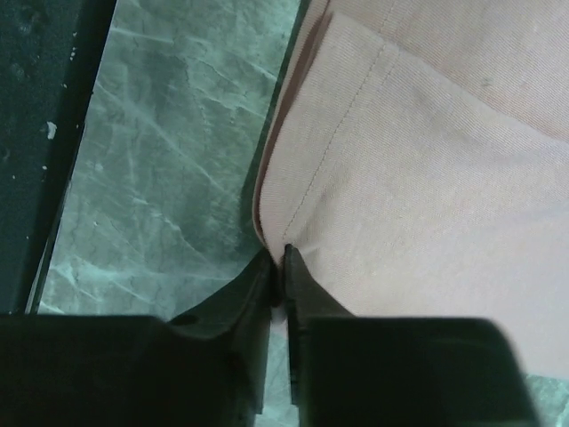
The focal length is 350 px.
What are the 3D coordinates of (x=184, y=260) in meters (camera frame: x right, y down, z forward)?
(-0.044, 0.020, 0.145)

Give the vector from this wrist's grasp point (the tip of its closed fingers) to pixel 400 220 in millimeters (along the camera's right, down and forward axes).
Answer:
(53, -15, 3)

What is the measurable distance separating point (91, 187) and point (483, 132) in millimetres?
151

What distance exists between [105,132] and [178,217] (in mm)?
39

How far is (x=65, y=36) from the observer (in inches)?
4.12

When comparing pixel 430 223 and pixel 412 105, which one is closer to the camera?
pixel 412 105

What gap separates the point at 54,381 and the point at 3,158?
11.7 cm

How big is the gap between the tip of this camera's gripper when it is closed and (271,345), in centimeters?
5.4

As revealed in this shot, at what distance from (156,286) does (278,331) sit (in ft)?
0.202

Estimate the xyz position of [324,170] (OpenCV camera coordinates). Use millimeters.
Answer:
(13, -16, 138)

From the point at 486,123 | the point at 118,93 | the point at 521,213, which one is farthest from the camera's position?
the point at 521,213

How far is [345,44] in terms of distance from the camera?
4.65 inches

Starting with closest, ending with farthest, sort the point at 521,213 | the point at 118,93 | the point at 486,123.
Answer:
the point at 118,93, the point at 486,123, the point at 521,213

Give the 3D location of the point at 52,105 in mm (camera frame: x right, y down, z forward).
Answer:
(-77, -34, 111)

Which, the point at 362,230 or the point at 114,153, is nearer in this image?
the point at 114,153

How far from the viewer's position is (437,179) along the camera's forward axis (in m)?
0.148

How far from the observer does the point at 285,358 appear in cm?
17.9

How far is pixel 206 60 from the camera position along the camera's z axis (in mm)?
116

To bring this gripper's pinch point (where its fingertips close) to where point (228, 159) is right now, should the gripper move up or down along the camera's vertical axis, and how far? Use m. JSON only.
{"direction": "up", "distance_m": 0.038}

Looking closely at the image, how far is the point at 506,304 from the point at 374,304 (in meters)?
0.080

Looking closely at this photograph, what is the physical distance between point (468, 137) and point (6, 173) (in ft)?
0.555

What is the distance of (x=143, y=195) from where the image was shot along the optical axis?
130 mm

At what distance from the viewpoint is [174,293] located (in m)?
0.150

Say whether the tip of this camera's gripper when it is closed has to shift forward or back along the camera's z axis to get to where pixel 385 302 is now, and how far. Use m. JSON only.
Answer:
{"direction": "forward", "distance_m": 0.021}

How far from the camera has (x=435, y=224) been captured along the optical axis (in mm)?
156

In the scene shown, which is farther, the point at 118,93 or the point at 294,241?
the point at 294,241

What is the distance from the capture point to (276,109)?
0.127m
